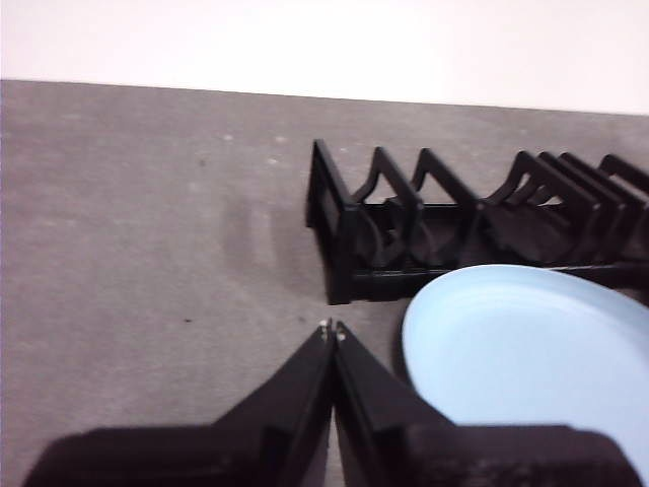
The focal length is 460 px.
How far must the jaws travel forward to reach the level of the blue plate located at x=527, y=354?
approx. 14.7 centimetres
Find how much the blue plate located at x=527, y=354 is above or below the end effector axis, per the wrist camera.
10.4 centimetres down
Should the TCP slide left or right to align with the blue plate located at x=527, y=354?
right
